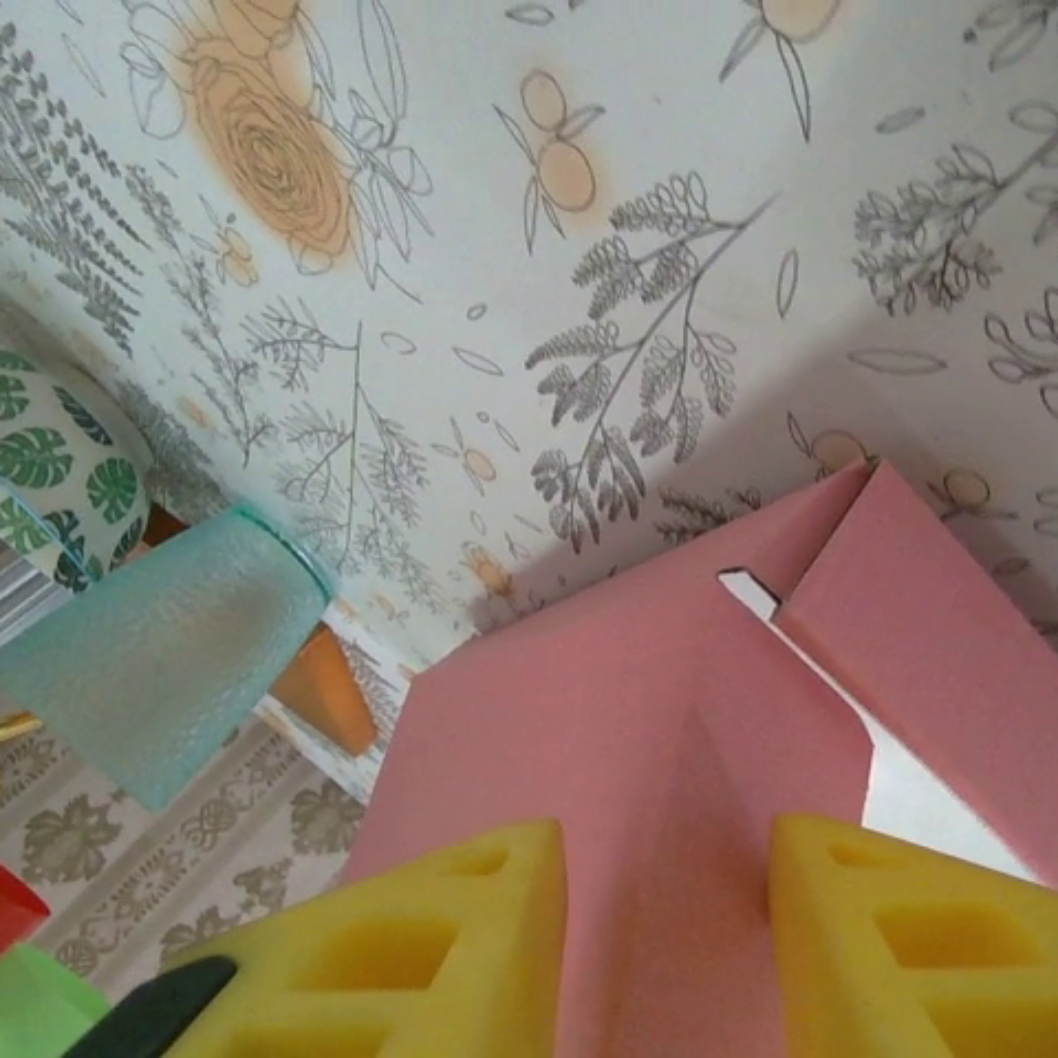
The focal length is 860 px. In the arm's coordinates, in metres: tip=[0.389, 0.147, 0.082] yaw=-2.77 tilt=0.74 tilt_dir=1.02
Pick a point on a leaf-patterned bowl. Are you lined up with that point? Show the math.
Leaf-patterned bowl: pixel (45, 457)
Going straight down, the gripper lands at: (834, 617)
Error right in the image: about -0.283 m
Error up in the image: about -0.114 m, ignoring height (the point only appears above the landing spot because of the viewpoint)
Image right, in the arm's axes = (cos(yaw), sin(yaw)) = (cos(-2.77), sin(-2.77)) = (-0.932, -0.363)
Image up, in the arm's axes = (-sin(yaw), cos(yaw)) = (0.363, -0.932)
Move = error right * image right + error up * image up = -0.283 * (-0.932, -0.363) + (-0.114) * (0.363, -0.932) = (0.222, 0.209) m
Target = tip + move = (0.389, 0.147) + (0.222, 0.209) = (0.611, 0.356) m
Distance to move = sqrt(0.222^2 + 0.209^2) = 0.305 m
Lined up (within 0.02 m)? 0.305 >= 0.02, so no
